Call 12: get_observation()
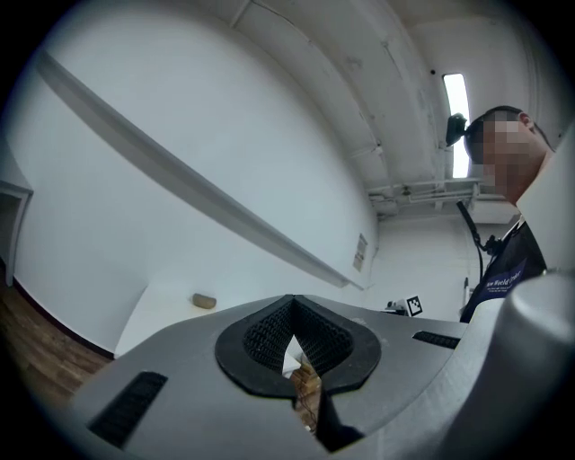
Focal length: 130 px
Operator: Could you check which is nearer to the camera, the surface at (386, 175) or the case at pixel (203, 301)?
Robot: case at pixel (203, 301)
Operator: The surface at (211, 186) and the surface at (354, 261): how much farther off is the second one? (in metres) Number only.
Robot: 1.19
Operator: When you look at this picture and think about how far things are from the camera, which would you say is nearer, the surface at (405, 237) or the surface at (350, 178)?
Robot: surface at (350, 178)
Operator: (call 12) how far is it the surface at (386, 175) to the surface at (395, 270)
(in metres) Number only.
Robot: 1.78
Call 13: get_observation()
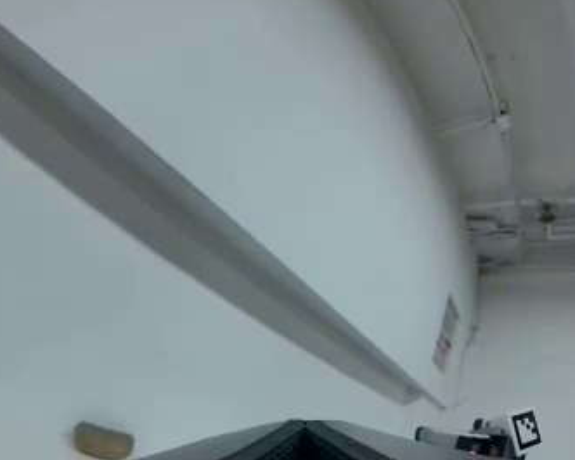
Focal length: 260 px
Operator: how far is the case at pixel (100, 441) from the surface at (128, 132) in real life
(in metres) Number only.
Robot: 0.81
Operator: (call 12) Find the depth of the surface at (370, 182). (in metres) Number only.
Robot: 2.26
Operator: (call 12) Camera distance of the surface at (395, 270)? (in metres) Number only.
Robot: 2.22
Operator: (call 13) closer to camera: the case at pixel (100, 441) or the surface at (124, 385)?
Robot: case at pixel (100, 441)
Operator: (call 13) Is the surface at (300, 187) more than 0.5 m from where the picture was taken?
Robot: Yes
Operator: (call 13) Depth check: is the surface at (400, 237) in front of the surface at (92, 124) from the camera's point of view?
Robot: No
